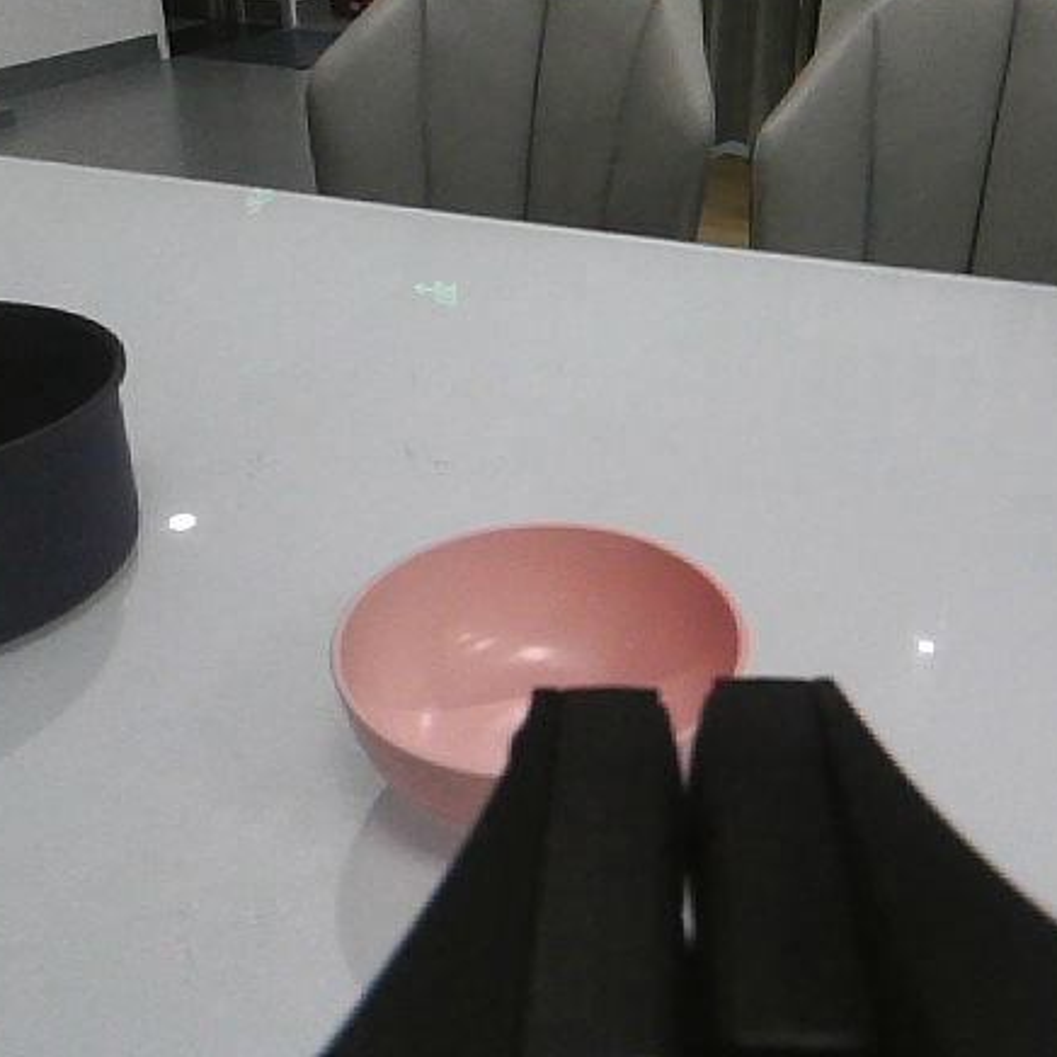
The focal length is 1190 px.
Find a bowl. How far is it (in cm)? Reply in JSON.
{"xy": [488, 619], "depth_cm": 43.9}
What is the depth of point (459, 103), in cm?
141.2
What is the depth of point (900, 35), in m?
1.263
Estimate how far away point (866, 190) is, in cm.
128.5
